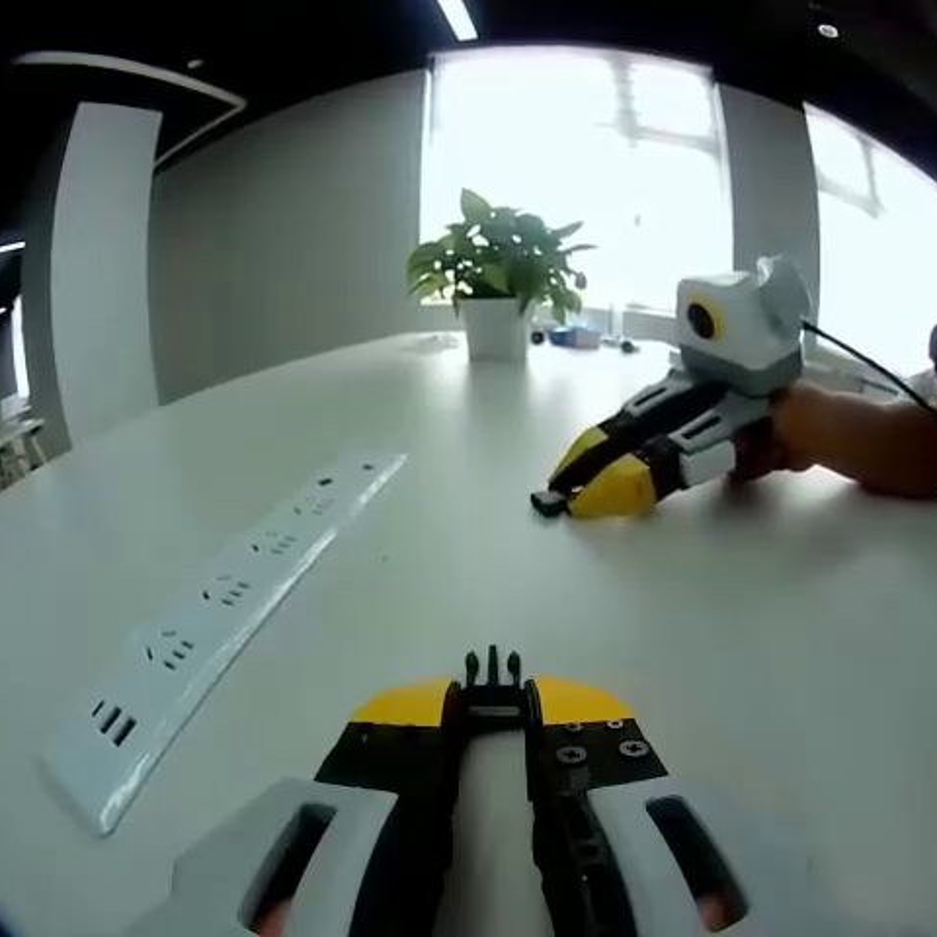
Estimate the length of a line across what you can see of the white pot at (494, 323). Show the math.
Real size ≈ 12.0 cm
Edge pixels: (467, 329), (528, 329)
Apparent size = 528 − 467 = 61 px
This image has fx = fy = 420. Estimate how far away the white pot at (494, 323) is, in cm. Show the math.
Distance = focal length × real size / apparent size = 420 × 12.0 / 61 = 82.6 cm
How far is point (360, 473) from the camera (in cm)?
29.0
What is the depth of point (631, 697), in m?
0.120
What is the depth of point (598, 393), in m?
0.539
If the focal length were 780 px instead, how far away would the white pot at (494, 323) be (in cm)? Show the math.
Distance = focal length × real size / apparent size = 780 × 12.0 / 61 = 153.4 cm
